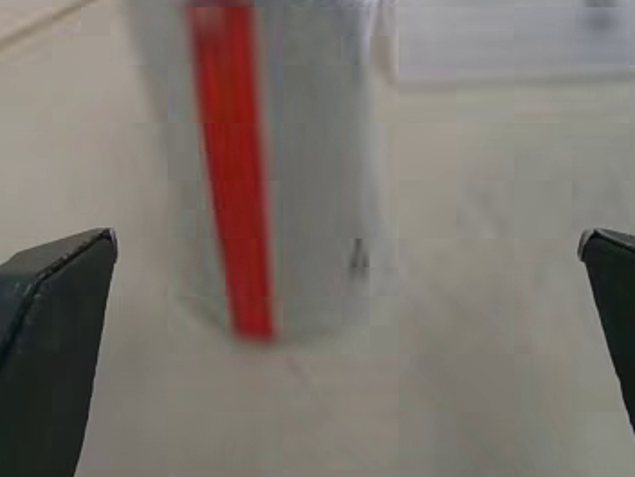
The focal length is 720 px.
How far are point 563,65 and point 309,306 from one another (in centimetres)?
12.2

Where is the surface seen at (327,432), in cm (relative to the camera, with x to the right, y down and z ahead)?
(0.2, 3.9, 14.3)

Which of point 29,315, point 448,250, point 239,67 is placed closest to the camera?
point 29,315

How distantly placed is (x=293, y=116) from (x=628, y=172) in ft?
0.373

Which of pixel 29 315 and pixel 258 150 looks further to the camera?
pixel 258 150

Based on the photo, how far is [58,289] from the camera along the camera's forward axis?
0.077m

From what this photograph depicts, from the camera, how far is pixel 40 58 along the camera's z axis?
0.235 metres

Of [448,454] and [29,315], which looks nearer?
[29,315]

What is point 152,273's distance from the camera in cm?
17.0

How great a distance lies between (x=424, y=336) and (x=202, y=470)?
5.5cm

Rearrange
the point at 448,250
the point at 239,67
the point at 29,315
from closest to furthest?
1. the point at 29,315
2. the point at 239,67
3. the point at 448,250

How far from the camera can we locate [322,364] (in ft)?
0.505

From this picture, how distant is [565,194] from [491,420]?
0.234 ft

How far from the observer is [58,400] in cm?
7.5

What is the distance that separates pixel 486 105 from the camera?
8.29 inches

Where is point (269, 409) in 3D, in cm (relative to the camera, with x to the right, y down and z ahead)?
(-1.0, 3.5, 14.7)

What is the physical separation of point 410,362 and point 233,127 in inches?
2.62

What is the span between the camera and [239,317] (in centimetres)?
15.6

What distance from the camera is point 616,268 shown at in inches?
3.79

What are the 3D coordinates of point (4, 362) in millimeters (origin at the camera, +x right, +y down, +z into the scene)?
(-29, 11, 65)

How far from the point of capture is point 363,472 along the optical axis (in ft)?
0.452

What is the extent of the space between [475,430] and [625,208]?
0.254 ft

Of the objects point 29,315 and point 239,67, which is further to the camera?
point 239,67
